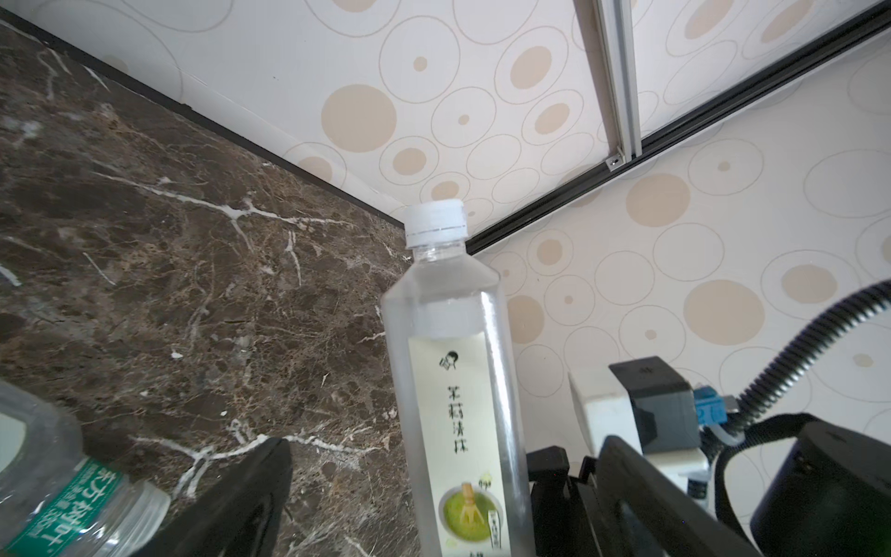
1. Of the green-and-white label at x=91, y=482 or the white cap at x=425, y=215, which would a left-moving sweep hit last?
the green-and-white label
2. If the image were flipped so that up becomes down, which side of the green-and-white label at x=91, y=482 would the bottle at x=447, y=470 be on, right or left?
right
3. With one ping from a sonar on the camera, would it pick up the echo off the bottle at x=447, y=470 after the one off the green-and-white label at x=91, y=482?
no
